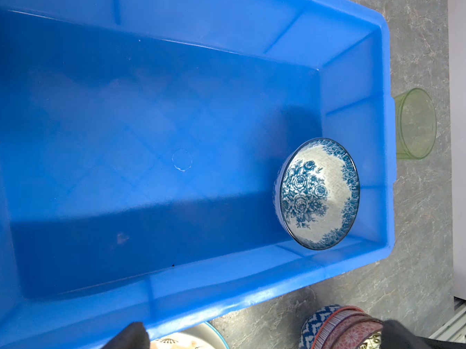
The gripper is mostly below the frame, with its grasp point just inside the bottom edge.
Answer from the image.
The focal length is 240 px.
Along the approach axis only, how far from the fingertips to the blue-white bowl near x=318, y=193? Reply in plain English. Answer: Approximately 8.7 inches.
How far is the green cup near x=416, y=123 from where the fingertips are? Reply in plain English. Answer: roughly 12.4 inches
how far sideways is the blue-white bowl near x=318, y=193 from the tool tip
Reply in plain English. Answer: Probably 3.2 inches right.
